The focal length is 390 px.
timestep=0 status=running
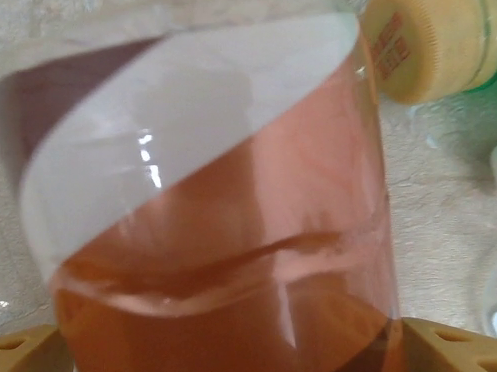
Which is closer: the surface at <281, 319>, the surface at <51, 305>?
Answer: surface at <281, 319>
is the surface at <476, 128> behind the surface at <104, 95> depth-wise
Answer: Yep
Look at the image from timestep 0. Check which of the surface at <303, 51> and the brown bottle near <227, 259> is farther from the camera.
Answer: surface at <303, 51>
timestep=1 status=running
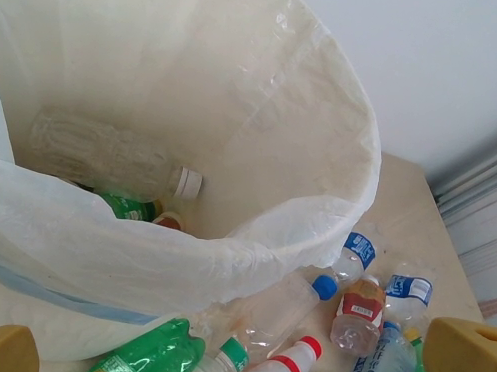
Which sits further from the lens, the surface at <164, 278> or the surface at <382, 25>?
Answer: surface at <382, 25>
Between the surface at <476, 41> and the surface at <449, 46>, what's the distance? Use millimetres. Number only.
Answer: 41
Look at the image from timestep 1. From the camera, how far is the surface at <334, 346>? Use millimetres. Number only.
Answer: 518
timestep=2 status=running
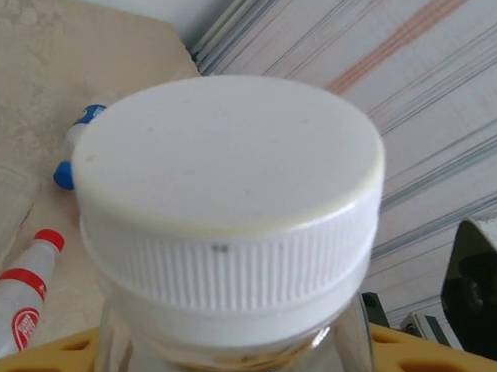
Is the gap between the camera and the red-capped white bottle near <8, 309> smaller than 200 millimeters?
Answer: Nope
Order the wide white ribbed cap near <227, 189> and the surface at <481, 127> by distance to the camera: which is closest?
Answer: wide white ribbed cap near <227, 189>
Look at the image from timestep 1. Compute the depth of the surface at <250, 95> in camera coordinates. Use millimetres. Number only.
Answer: 334
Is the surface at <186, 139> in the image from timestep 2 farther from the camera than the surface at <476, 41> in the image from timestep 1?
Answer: Nope
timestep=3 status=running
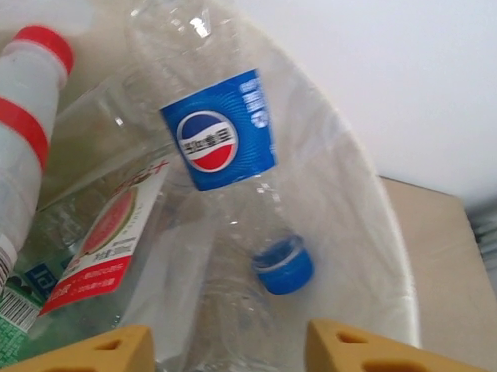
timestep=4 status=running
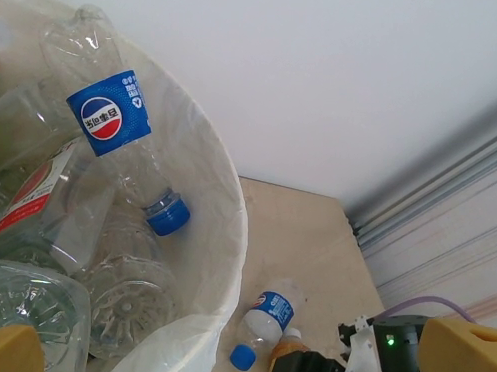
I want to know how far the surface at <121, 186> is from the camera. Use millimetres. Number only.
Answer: 263
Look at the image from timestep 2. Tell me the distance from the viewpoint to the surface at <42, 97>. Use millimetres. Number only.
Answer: 496
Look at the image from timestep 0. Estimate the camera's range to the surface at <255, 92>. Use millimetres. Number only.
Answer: 85
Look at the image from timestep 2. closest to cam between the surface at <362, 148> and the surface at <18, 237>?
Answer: surface at <362, 148>
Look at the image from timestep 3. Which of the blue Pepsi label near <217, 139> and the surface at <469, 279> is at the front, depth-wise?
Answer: blue Pepsi label near <217, 139>
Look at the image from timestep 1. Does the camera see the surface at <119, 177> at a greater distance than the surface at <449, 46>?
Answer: Nope
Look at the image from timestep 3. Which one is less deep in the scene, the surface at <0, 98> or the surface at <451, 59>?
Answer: surface at <0, 98>
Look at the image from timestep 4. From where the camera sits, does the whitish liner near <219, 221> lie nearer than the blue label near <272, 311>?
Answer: Yep
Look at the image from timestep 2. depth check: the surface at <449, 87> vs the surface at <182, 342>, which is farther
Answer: surface at <449, 87>
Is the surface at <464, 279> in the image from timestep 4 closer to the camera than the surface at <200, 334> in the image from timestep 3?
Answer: Nope
